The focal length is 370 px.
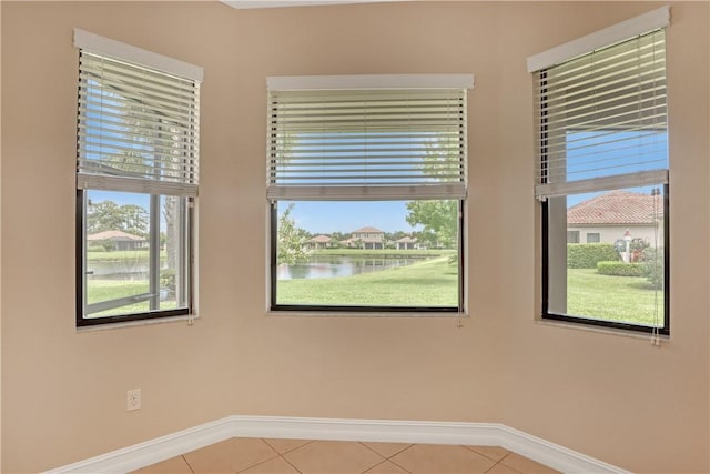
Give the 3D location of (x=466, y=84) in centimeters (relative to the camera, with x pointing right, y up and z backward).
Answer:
(66, 90, -218)

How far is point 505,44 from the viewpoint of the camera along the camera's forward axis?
2.15m

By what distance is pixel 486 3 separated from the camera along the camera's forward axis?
2.17 metres

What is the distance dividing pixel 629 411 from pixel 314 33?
266 centimetres

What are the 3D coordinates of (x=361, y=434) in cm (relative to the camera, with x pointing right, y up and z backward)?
(4, -120, -222)

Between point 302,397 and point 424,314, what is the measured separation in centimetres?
91

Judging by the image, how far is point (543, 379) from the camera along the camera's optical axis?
6.66 ft

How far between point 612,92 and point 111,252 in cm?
276

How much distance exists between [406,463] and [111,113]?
2.45 meters

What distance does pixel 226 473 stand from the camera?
1.91 metres

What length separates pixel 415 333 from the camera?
222 centimetres

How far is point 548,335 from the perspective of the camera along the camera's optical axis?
2.01 m

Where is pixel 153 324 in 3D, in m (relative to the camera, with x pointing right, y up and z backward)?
(-1.13, -0.49, -2.05)

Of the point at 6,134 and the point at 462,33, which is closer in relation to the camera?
the point at 6,134

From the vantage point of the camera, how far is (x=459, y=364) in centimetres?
220

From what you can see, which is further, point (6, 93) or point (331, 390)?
point (331, 390)

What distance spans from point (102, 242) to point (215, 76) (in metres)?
1.16

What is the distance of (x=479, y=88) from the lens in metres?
2.19

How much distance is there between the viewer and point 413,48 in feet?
7.29

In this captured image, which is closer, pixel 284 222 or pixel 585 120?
pixel 585 120

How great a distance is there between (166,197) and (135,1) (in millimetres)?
1061
